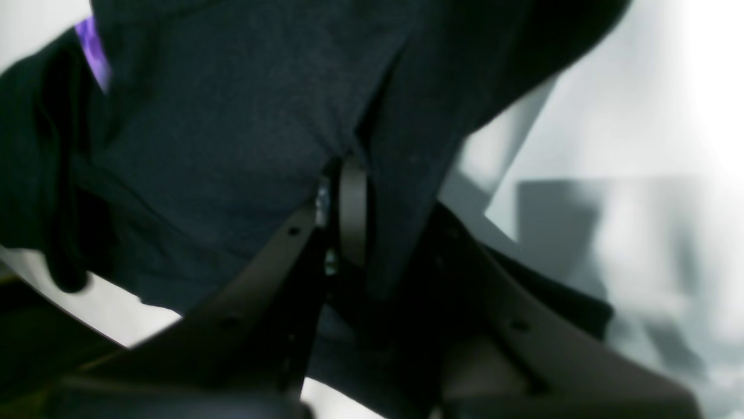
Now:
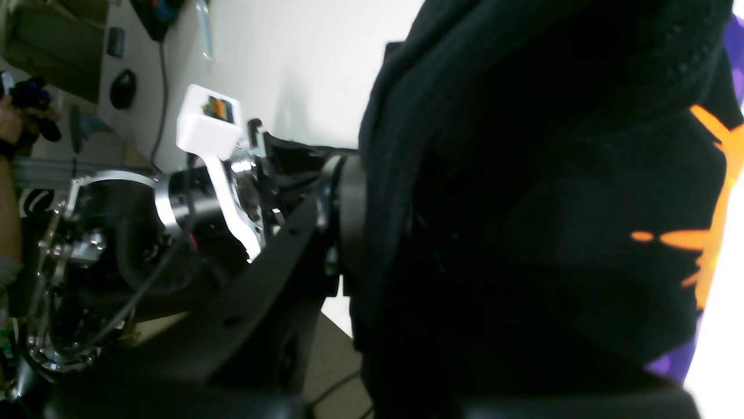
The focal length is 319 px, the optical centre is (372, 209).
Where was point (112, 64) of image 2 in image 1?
out of view
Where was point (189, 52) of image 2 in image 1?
out of view
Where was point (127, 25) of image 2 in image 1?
out of view
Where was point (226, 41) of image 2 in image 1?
out of view
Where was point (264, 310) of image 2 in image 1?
on the gripper
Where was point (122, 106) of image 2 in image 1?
out of view
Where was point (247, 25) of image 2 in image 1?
out of view
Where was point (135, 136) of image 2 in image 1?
out of view
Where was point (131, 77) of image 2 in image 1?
out of view
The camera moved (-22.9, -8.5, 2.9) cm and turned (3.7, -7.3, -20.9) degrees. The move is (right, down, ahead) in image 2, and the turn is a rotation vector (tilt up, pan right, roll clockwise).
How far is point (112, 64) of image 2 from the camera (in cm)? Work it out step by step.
In image 1: out of view, so can't triangulate
Estimated depth ≈ 84.1 cm
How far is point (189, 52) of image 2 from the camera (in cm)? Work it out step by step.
In image 1: out of view, so can't triangulate
Estimated depth ≈ 56.4 cm
